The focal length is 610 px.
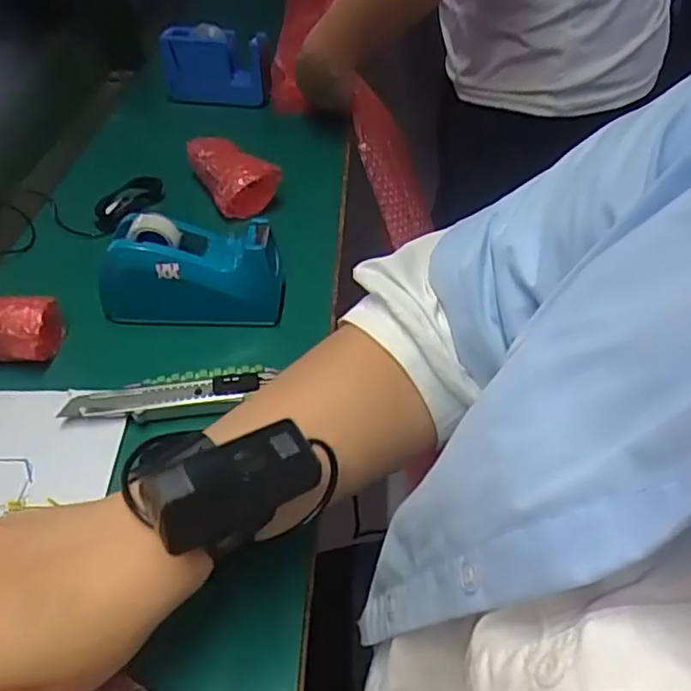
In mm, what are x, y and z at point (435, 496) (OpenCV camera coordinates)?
(38, 65, 261)

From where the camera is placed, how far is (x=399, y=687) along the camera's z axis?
27.7cm

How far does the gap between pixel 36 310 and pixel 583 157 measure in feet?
1.256

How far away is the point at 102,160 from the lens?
71.6 centimetres

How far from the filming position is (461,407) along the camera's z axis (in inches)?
13.68

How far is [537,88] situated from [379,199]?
22.2cm

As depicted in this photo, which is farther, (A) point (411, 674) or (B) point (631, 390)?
(A) point (411, 674)

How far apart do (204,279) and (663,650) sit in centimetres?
38.5

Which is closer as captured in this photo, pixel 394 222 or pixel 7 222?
pixel 7 222

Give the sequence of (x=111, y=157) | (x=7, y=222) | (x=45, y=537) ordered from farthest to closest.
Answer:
(x=111, y=157) → (x=7, y=222) → (x=45, y=537)

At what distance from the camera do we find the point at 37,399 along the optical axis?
0.432 m

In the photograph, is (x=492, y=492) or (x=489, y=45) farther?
(x=489, y=45)

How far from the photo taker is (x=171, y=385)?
43.4 cm

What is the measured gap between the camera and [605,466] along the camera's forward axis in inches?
7.38

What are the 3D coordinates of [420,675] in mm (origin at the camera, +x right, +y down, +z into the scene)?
(33, 144, 267)

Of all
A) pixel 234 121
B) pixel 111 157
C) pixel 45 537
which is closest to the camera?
pixel 45 537

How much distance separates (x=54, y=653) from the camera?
0.233 metres

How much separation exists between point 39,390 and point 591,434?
1.261 ft

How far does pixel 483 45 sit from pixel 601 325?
64.6 centimetres

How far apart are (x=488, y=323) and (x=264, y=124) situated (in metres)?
0.585

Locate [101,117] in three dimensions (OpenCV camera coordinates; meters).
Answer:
(-0.298, -0.278, 0.748)

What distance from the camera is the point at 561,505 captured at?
0.634ft

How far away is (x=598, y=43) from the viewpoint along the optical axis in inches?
26.60
